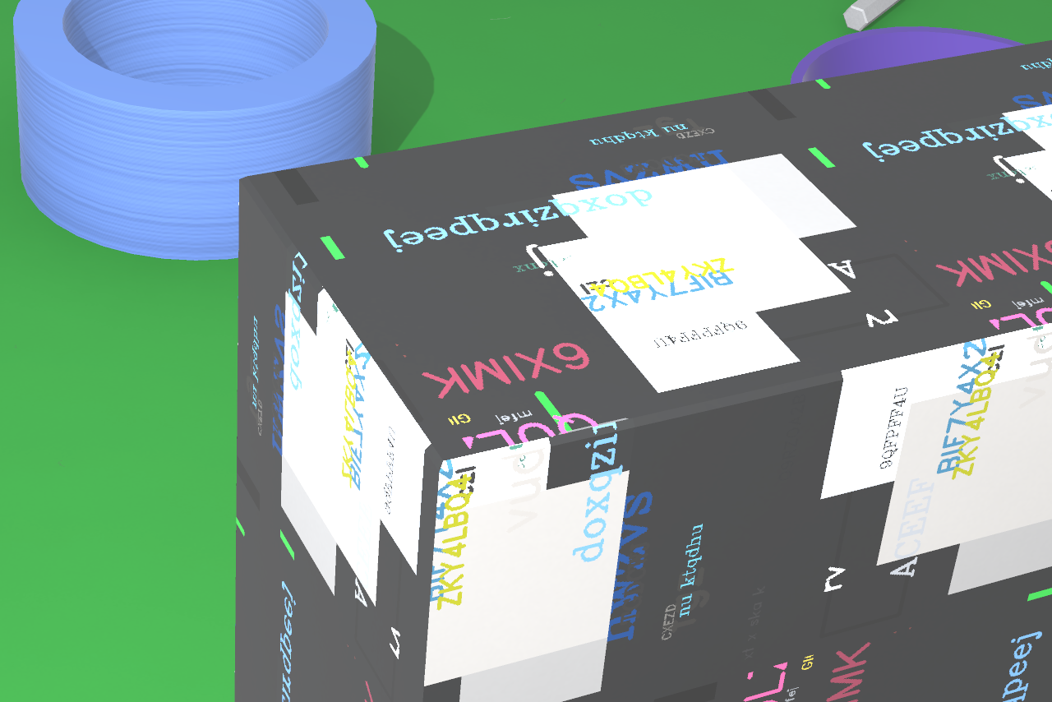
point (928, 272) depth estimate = 0.309 m
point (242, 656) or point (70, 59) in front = Point (242, 656)
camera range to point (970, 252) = 0.314 m
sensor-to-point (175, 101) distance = 0.637 m
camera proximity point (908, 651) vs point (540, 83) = Point (908, 651)
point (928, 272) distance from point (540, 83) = 0.461 m
